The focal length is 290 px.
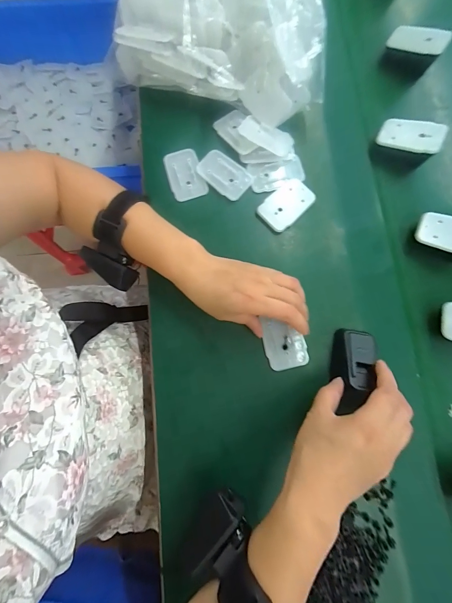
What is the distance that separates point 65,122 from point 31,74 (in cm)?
13.1

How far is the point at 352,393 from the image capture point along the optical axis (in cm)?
31.2

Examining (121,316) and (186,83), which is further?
(121,316)

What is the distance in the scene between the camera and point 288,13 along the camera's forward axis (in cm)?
28.7

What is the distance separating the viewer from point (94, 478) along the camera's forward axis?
0.324m

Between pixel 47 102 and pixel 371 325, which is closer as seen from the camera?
pixel 371 325

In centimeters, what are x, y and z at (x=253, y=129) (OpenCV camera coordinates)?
(3.3, -22.1, 34.2)

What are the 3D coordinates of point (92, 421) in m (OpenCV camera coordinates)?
(-0.147, 0.126, 0.318)

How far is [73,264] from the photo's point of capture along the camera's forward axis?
85.4 cm

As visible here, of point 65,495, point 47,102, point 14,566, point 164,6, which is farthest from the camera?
point 47,102

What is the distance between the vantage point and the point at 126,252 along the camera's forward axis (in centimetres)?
30.7

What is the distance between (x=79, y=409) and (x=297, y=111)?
403 mm

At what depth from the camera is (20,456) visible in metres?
0.210

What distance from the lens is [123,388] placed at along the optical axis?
13.88 inches

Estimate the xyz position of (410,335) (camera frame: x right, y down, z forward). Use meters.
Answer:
(0.210, 0.034, 0.357)

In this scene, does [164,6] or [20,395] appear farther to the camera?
[164,6]

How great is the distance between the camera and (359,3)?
0.390 metres

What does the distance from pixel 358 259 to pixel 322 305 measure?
70 millimetres

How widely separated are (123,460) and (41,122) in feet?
2.122

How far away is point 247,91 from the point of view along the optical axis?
33.4 cm

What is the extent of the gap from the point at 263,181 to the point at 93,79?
524 mm

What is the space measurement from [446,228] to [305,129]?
201 millimetres

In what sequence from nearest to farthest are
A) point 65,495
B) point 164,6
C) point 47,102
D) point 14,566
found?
point 14,566
point 65,495
point 164,6
point 47,102
